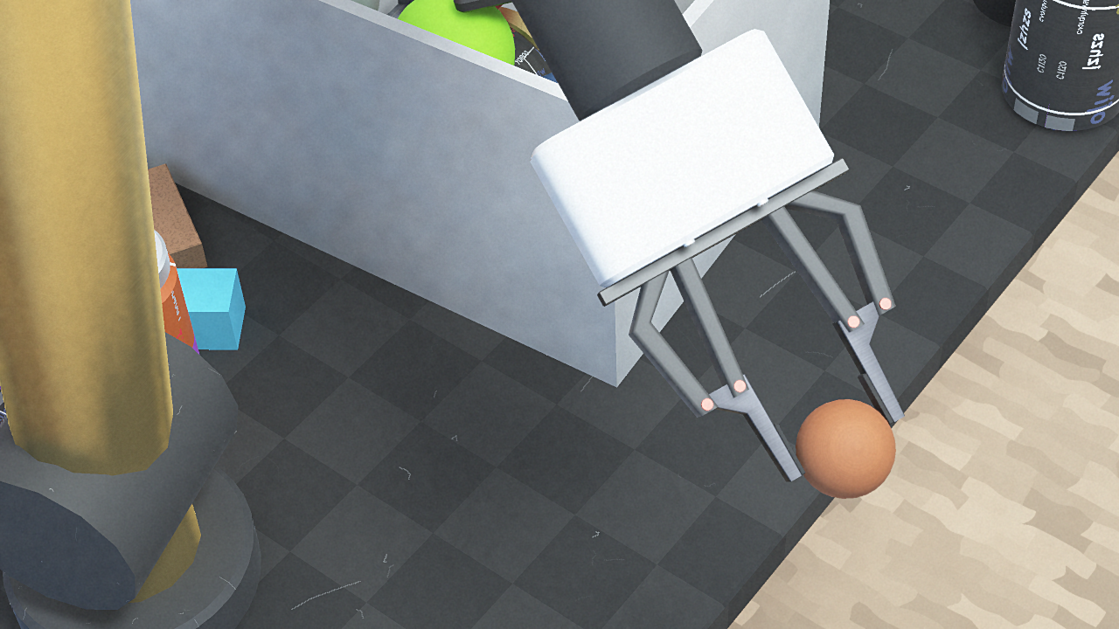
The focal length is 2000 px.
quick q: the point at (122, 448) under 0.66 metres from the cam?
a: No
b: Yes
a
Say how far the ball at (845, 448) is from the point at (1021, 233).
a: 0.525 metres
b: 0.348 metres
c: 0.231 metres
a
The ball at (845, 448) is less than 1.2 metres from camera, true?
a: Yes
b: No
a
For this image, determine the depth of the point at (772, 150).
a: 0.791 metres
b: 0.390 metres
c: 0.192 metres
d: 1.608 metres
a
